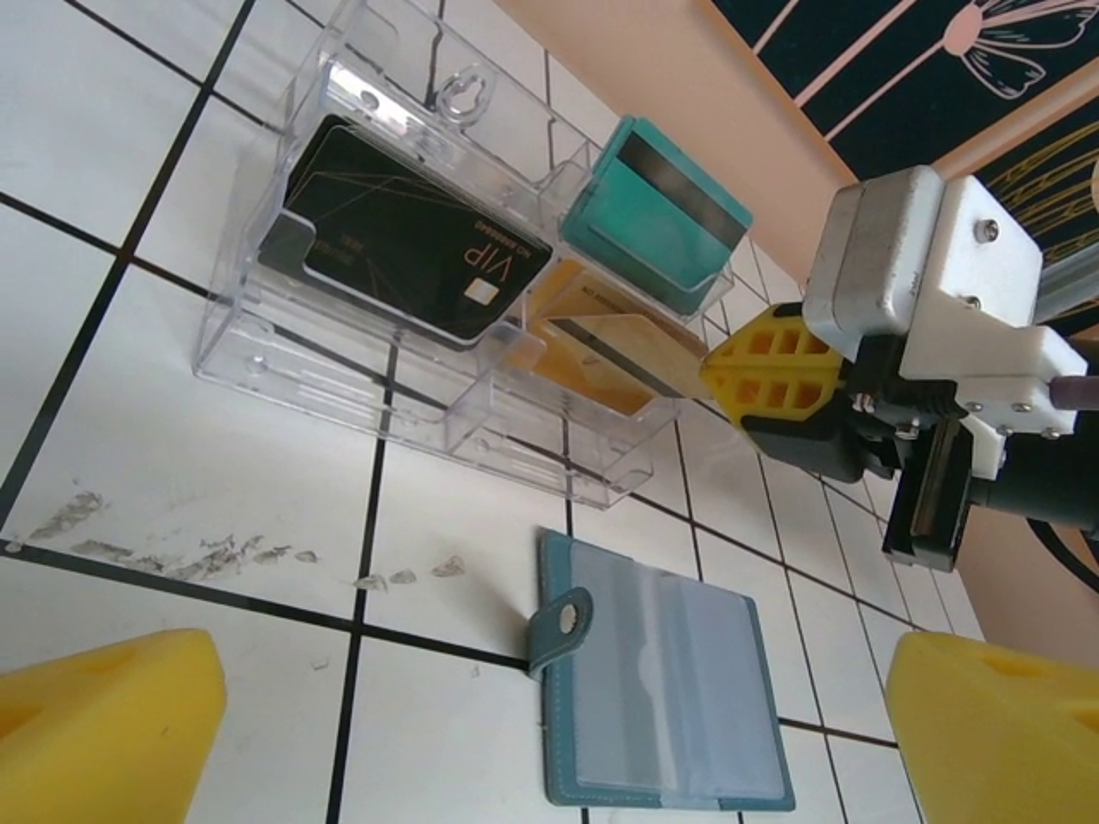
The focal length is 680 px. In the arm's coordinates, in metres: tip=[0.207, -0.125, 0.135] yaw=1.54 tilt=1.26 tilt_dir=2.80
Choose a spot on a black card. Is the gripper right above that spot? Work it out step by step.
Black card: pixel (406, 244)
Spot straight below the gripper: (192, 784)
Offset right in the picture ≈ -0.002 m
Offset up in the picture ≈ 0.156 m
Picture right, in the arm's axes = (cos(yaw), sin(yaw)) = (cos(1.54), sin(1.54)) = (0.031, 1.000)
Picture up, in the arm's axes = (-sin(yaw), cos(yaw)) = (-1.000, 0.031)
Move = offset right × picture right + offset up × picture up = -0.002 × (0.031, 1.000) + 0.156 × (-1.000, 0.031) = (-0.156, 0.003) m
Target = tip + move = (0.207, -0.125) + (-0.156, 0.003) = (0.051, -0.122) m
Length of the move = √((-0.156)² + 0.003²) = 0.156 m
Lined up (within 0.02 m)? 0.156 ≥ 0.02, so no
